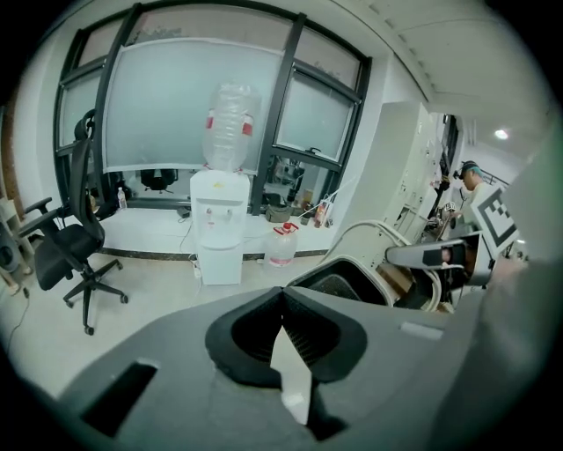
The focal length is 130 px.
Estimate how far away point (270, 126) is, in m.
0.99
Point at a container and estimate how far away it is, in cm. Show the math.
Pixel: (282, 240)
Endpoints: (279, 267), (283, 223)
Span in the image = √((283 - 279)² + (267 - 223)²) = 44 px
True span ≈ 38.3 cm
Depth = focal length × true span / span in the image = 130 × 38.3 / 44 = 113.2 cm
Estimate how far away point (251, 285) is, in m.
1.07
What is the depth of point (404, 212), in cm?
124.8
